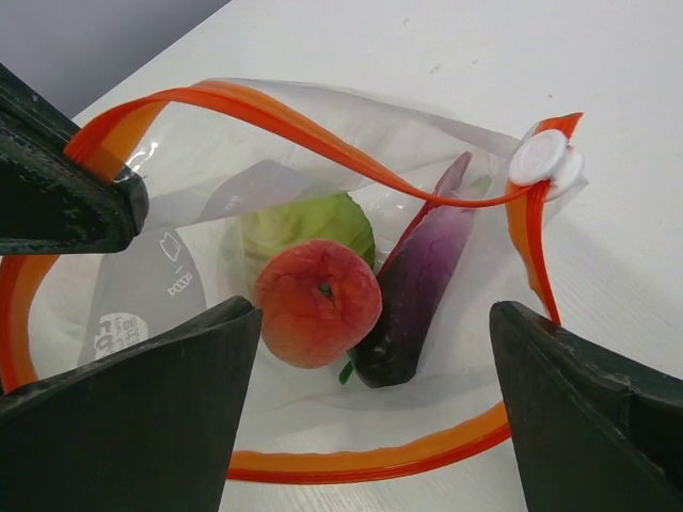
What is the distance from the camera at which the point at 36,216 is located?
10.4cm

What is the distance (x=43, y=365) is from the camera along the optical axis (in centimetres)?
40.2

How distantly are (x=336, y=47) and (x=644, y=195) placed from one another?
310 mm

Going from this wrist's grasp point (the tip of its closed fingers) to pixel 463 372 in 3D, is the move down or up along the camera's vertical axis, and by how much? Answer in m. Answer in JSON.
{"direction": "down", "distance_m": 0.059}

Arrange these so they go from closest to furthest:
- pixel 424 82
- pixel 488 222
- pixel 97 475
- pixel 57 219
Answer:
1. pixel 97 475
2. pixel 57 219
3. pixel 488 222
4. pixel 424 82

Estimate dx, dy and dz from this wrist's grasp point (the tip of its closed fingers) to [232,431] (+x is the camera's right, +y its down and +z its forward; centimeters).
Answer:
(-4.0, 3.0, -2.1)

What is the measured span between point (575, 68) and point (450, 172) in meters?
0.14

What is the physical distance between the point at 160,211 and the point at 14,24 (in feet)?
1.64

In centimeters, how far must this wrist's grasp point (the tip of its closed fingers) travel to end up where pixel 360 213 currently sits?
18.2

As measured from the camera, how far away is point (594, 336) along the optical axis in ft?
0.92

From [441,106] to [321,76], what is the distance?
0.413 ft

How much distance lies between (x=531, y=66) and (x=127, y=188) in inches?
14.54

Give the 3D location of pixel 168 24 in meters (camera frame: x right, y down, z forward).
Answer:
(-0.200, -0.270, 0.548)

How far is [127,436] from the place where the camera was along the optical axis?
0.251 ft

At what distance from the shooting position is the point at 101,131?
0.10 m

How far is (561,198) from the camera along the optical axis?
1.056 feet

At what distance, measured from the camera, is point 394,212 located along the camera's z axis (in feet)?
1.17

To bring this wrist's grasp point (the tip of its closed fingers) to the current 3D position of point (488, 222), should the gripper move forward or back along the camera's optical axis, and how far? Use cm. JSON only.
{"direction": "forward", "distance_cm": 18.3}

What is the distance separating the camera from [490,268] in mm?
319

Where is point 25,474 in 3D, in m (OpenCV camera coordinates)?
(-0.038, 0.026, 0.058)

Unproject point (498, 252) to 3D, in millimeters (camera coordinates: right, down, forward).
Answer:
(113, -3, 321)

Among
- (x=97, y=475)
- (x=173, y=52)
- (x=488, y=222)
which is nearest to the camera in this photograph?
(x=97, y=475)

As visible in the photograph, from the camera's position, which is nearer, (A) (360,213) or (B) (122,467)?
(B) (122,467)

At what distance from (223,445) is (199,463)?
0.02 m

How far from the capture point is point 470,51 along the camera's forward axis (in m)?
0.40

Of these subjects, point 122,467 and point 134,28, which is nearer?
point 122,467
